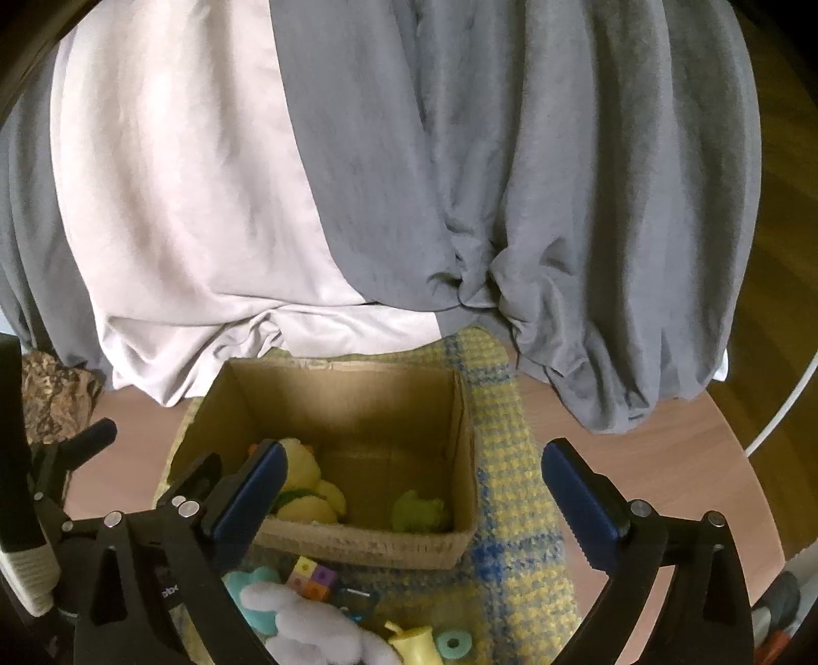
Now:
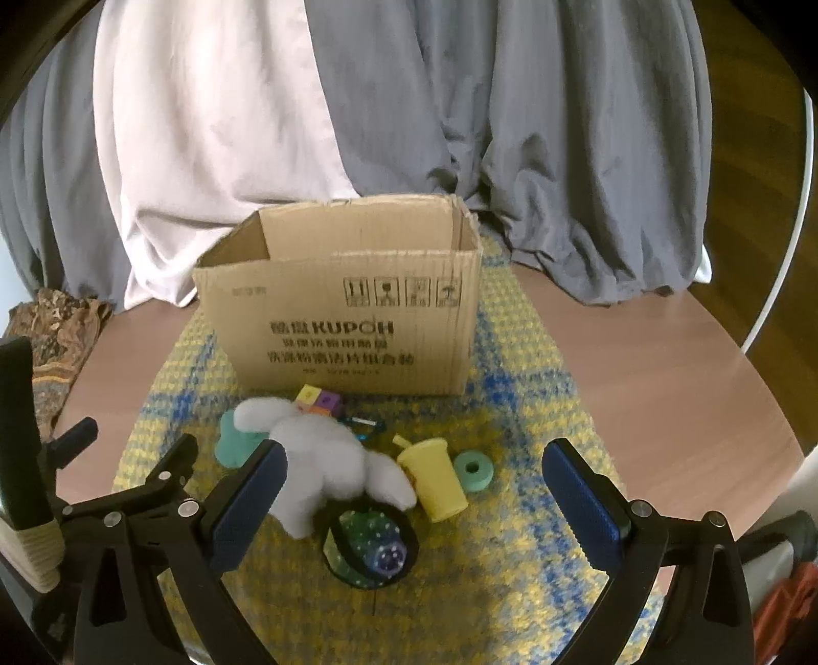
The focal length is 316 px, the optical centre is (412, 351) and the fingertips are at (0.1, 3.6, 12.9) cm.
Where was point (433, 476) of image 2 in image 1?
[418, 657]
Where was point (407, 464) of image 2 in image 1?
[397, 647]
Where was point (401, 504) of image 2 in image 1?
out of view
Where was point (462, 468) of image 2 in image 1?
[444, 644]
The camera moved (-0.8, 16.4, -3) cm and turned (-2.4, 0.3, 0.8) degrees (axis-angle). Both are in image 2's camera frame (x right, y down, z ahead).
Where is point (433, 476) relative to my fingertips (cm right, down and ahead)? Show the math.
Same point in image 1: (418, 657)
Lens distortion: too large to triangulate
Estimated depth ≈ 21.3 cm
Right of the camera ≈ 1.6 cm
Down from the camera ≈ 8.9 cm
From the fingertips = (right, down, depth) - fingertips = (1.6, 8.9, 21.3) - (0.1, 3.6, 12.9) = (1.5, 5.3, 8.4) cm
Between the fingers? no
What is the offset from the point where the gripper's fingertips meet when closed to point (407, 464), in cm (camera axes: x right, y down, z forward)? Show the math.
Same point in image 1: (397, 647)
Lens distortion: too large to triangulate
Estimated depth ≈ 22.0 cm
Right of the camera ≈ -0.3 cm
Down from the camera ≈ 8.2 cm
From the fingertips = (right, down, depth) - fingertips = (-0.3, 8.2, 22.0) - (0.1, 3.6, 12.9) = (-0.4, 4.6, 9.1) cm
Between the fingers? no
